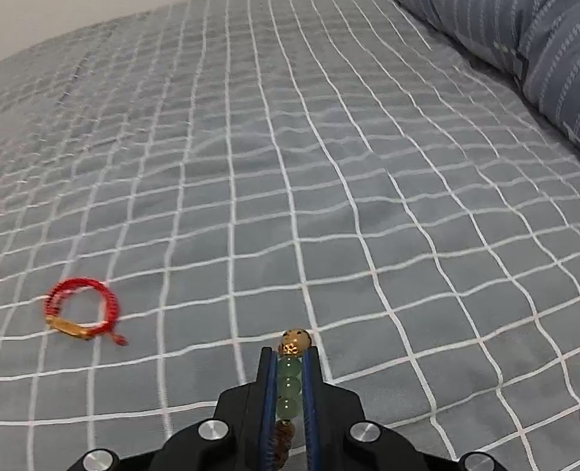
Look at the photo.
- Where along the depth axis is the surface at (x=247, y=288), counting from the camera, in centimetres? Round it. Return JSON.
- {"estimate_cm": 25}
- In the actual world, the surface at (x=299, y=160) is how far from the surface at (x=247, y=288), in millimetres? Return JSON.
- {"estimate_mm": 167}
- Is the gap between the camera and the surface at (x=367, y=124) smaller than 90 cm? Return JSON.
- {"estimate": true}
